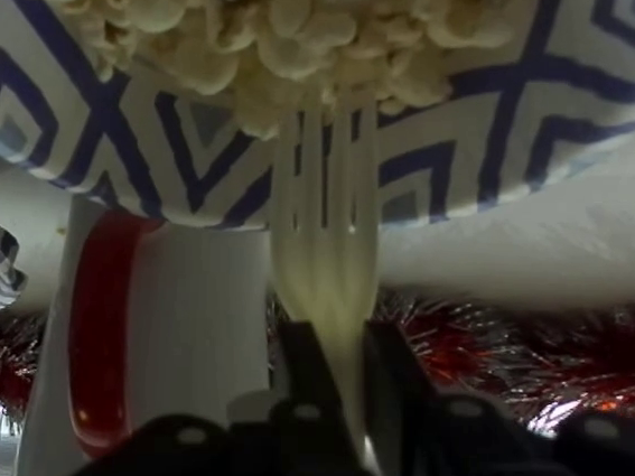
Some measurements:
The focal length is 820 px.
What is the direct line distance between the point at 84,436 and the point at 537,207? Measure in centimetres. Answer in JSON. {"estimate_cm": 17.3}
Is the point at 39,317 more remote from the camera than the patterned bowl near 136,130? Answer in JSON. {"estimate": true}
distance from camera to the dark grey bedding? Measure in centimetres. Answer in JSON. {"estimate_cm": null}
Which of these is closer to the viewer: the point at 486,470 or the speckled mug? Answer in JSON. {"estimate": null}
Give the pixel coordinates of a white fork. Answer in JSON. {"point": [327, 267]}
